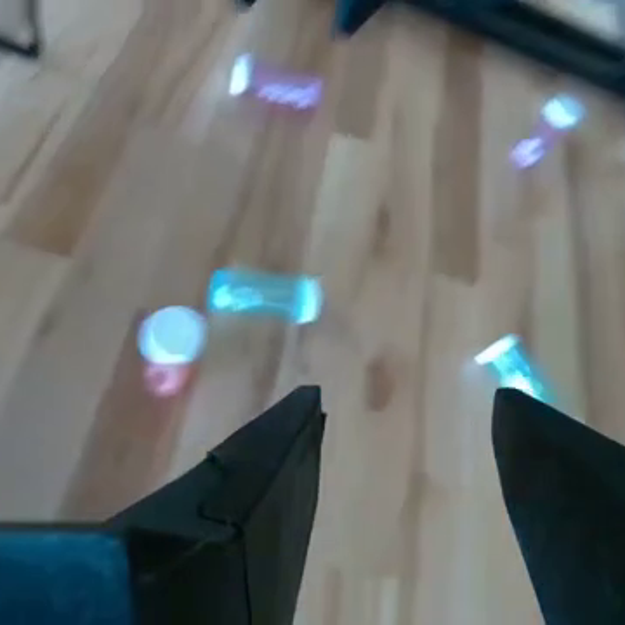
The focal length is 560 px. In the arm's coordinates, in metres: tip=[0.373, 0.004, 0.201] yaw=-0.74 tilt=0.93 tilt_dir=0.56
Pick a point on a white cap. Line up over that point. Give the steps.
White cap: pixel (172, 330)
Going straight down, the gripper lands at: (247, 559)
Error right in the picture ≈ -0.054 m
Error up in the picture ≈ 0.089 m
Picture right, in the arm's axes = (cos(yaw), sin(yaw)) = (cos(-0.74), sin(-0.74)) = (0.738, -0.674)
Picture up, in the arm's axes = (-sin(yaw), cos(yaw)) = (0.674, 0.738)
Move = error right · picture right + error up · picture up = -0.054 · (0.738, -0.674) + 0.089 · (0.674, 0.738) = (0.020, 0.102) m
Goal = tip + move = (0.373, 0.004) + (0.020, 0.102) = (0.393, 0.106) m
Length of the move = √(0.020² + 0.102²) = 0.104 m
Lined up already (within 0.02 m)? 0.104 ≥ 0.02, so no
